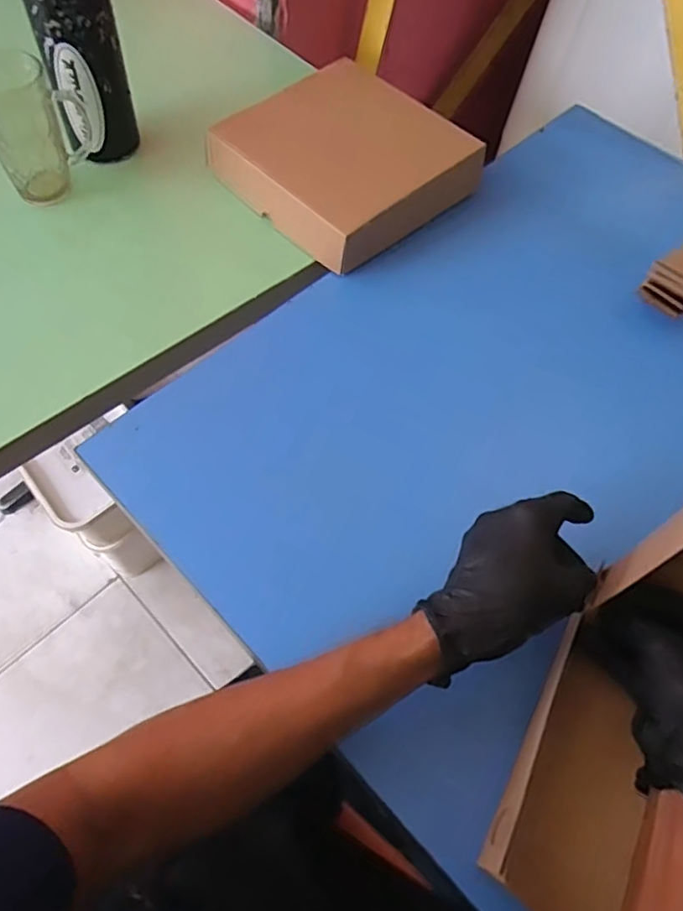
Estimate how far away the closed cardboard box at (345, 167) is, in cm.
65.8
